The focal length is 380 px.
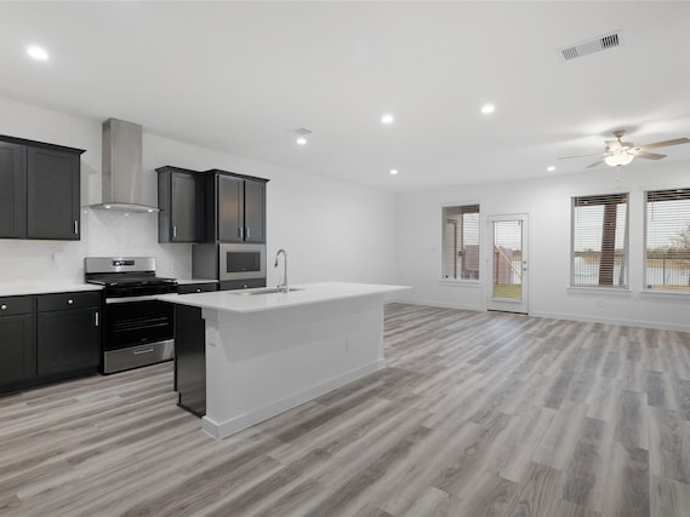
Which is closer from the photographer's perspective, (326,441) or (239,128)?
(326,441)

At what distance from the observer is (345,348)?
3701 millimetres

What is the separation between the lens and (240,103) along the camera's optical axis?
392 cm

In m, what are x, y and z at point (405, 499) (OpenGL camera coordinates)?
(0.32, -1.27, -1.99)

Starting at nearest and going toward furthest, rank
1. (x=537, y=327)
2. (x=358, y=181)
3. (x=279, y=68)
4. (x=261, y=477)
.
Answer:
1. (x=261, y=477)
2. (x=279, y=68)
3. (x=537, y=327)
4. (x=358, y=181)

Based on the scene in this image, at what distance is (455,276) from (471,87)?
600cm

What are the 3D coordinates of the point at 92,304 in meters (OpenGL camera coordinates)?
(-2.62, -0.48, -3.89)

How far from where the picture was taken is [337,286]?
13.5 feet

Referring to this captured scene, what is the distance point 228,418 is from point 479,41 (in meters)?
3.28

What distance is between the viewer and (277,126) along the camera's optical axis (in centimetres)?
464

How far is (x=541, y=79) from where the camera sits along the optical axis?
3366 mm

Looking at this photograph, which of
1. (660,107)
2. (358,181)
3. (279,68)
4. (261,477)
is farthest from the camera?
(358,181)

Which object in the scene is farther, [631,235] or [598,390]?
[631,235]

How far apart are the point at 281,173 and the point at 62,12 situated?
442 centimetres

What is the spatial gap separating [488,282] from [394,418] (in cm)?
615

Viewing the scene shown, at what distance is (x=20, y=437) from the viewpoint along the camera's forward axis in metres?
2.62

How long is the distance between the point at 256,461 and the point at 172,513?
22.1 inches

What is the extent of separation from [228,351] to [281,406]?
2.35 feet

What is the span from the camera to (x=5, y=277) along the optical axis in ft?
12.4

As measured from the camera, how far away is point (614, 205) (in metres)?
7.04

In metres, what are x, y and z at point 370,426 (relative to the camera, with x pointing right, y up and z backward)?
(0.19, -1.25, -2.80)

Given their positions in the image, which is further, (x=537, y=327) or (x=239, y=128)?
(x=537, y=327)

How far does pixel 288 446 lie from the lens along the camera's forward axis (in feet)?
8.23
